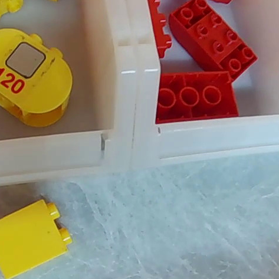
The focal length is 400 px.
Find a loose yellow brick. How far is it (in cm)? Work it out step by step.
Pixel: (27, 239)
Edge pixels: (15, 211), (40, 264)
Apparent size = √((40 − 15)² + (264 − 211)²) = 59 px
True size ≈ 3.2 cm
Distance from the camera = focal length × true size ÷ apparent size = 400 × 3.2 ÷ 59 = 21.7 cm
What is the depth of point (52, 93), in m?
0.222
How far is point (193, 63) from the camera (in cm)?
27.3
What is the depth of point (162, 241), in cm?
25.0
